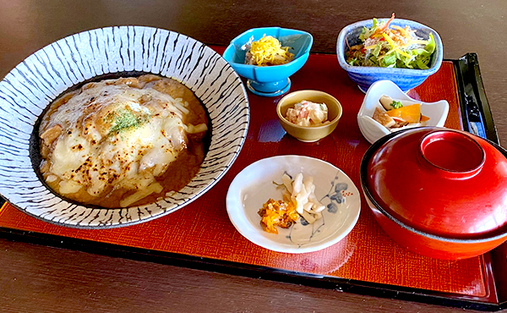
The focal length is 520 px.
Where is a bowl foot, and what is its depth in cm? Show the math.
Location: (269, 87)
Endpoints: (248, 87), (290, 87)
Apparent size = 290 − 248 = 42 px
Physical size ≈ 5.0 cm
Depth = focal length × physical size / apparent size = 520 × 5.0 / 42 = 61.9 cm
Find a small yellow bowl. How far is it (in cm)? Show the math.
Location: (309, 129)
Endpoints: (276, 112), (340, 115)
Apparent size = √((340 − 276)² + (115 − 112)²) = 64 px
Physical size ≈ 6.9 cm
Depth = focal length × physical size / apparent size = 520 × 6.9 / 64 = 56.1 cm
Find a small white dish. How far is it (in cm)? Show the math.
Location: (266, 189)
Endpoints: (226, 200), (359, 208)
Apparent size = √((359 − 226)² + (208 − 200)²) = 133 px
Physical size ≈ 12.6 cm
Depth = focal length × physical size / apparent size = 520 × 12.6 / 133 = 49.3 cm
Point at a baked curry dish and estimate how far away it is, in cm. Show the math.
Location: (123, 140)
Endpoints: (42, 157), (206, 123)
Apparent size = √((206 − 42)² + (157 − 123)²) = 167 px
Physical size ≈ 16.9 cm
Depth = focal length × physical size / apparent size = 520 × 16.9 / 167 = 52.6 cm
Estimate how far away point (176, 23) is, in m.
0.797
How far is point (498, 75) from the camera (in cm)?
63.6
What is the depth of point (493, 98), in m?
0.600
